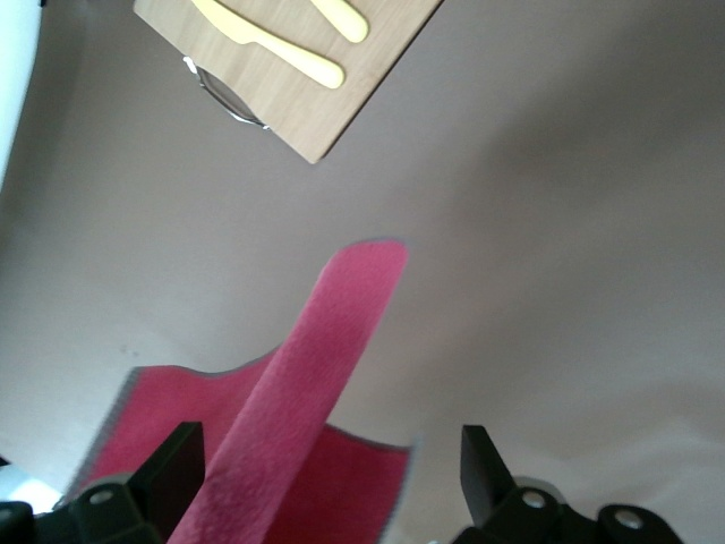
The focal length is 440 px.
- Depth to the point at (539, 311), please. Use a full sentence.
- From the lens, the point at (539, 311) is about 50.6 centimetres away.
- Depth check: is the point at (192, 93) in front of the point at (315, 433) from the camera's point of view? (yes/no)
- no
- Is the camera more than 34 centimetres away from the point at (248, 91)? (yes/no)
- yes
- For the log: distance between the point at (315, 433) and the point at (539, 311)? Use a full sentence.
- The direct distance between the point at (315, 433) and the point at (539, 311) works out to 40.2 centimetres.
